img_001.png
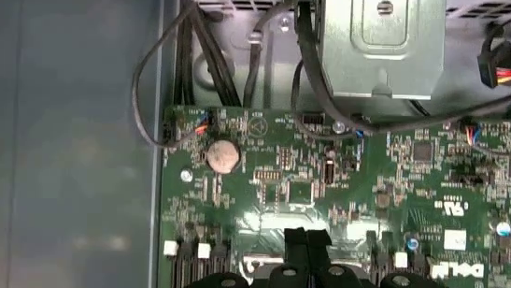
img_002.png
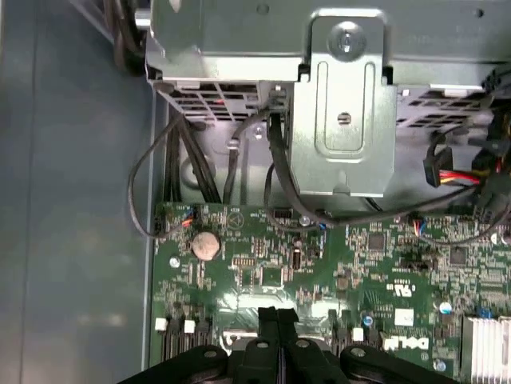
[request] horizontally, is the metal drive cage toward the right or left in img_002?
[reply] Right
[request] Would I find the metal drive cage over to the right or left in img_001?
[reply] Right
